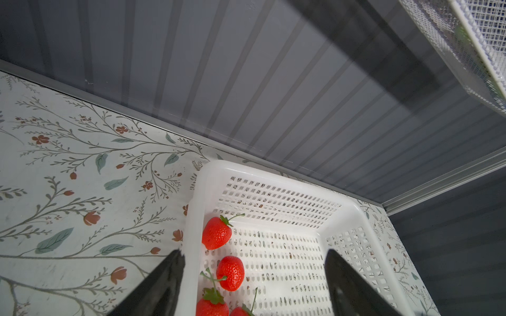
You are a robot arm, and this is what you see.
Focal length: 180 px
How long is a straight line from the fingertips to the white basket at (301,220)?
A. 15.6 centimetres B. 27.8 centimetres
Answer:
B
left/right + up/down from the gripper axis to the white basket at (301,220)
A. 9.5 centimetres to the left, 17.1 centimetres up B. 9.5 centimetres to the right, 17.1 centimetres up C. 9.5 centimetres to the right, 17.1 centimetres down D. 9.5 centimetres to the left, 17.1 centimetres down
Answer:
C
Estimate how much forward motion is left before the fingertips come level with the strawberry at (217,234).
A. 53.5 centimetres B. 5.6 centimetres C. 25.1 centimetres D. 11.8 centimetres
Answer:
D
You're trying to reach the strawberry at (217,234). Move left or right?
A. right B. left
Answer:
B
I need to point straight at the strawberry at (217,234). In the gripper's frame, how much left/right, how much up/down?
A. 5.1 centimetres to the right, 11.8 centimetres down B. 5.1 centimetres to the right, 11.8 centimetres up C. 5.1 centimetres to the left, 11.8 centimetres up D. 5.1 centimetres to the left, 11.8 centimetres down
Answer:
D
